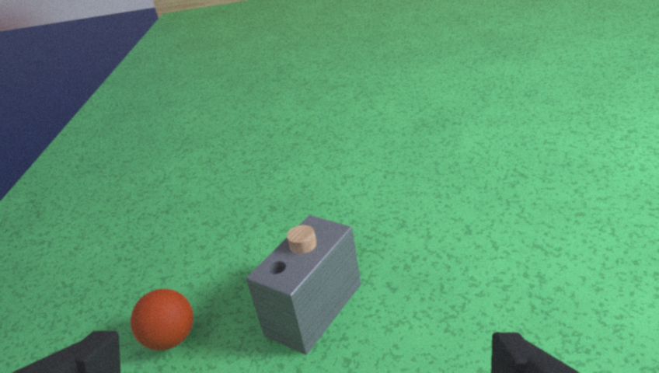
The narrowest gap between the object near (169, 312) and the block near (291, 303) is 1.7in.
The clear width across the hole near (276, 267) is 0.4in.
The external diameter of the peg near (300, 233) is 0.6in.
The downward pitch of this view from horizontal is 33 degrees.
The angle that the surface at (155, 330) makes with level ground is 65 degrees.
